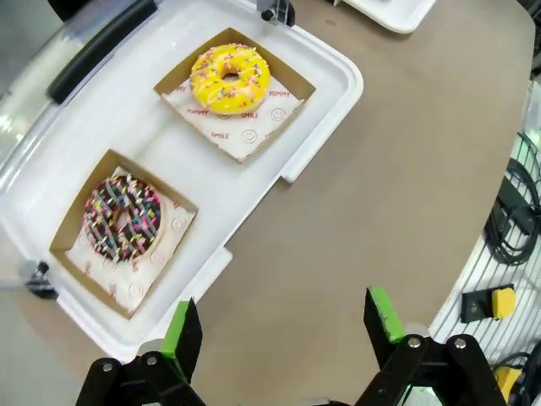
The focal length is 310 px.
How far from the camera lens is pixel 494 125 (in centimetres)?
39.1

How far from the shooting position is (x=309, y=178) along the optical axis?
351 mm

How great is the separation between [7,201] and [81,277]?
17.0cm

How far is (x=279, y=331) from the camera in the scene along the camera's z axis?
1.057 feet

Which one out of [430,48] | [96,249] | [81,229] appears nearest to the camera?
[96,249]

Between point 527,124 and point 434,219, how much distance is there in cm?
53.8

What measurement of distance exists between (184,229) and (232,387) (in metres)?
0.19

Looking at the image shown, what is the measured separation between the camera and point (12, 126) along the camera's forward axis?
15.2 centimetres

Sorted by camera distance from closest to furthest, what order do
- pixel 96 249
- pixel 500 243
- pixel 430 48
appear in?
pixel 96 249 → pixel 430 48 → pixel 500 243

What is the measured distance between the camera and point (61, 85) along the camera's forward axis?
0.14 metres

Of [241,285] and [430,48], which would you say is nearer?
[241,285]

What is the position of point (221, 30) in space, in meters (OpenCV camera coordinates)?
(-0.066, -0.242, 0.370)

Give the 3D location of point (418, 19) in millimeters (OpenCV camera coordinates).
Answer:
(234, -295, 379)

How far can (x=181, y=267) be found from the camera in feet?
1.04

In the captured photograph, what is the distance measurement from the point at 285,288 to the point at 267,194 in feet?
0.35

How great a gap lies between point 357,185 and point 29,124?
33.5cm

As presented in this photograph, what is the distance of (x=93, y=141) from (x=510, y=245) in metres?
0.77

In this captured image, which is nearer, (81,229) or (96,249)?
(96,249)

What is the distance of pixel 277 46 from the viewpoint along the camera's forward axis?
0.37 meters

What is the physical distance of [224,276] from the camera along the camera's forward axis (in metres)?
0.33

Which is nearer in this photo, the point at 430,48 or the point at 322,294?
the point at 322,294

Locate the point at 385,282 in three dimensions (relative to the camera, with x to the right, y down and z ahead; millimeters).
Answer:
(138, 90, 340)

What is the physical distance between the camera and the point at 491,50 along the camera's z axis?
1.384ft
